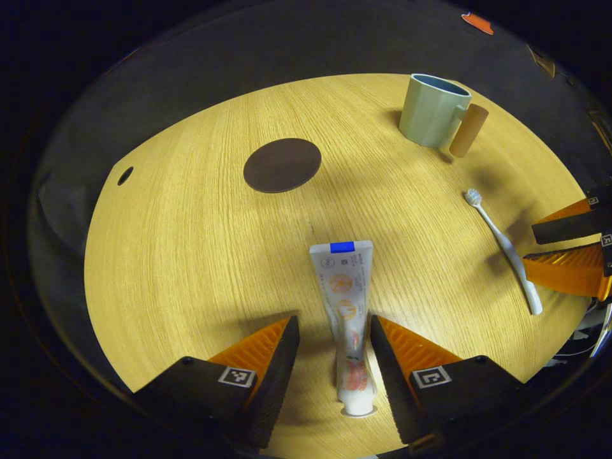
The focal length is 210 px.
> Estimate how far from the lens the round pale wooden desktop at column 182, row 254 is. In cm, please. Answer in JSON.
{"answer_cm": 20.8}
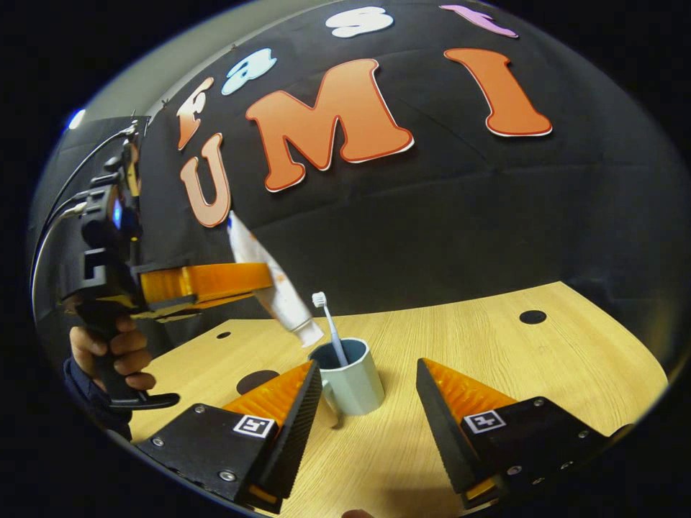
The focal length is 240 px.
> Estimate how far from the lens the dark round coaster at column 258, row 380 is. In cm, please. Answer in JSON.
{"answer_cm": 35.5}
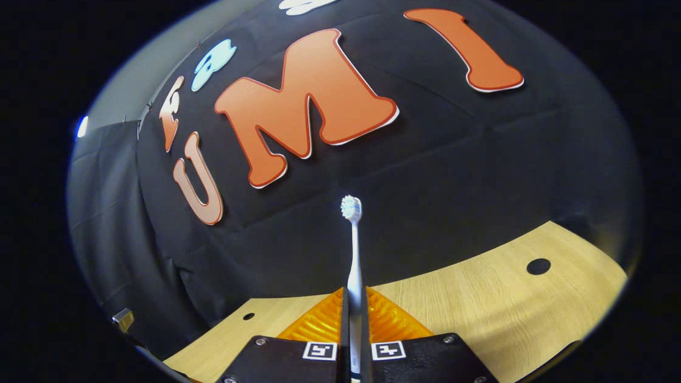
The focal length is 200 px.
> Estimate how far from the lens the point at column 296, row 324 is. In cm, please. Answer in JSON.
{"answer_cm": 8.0}
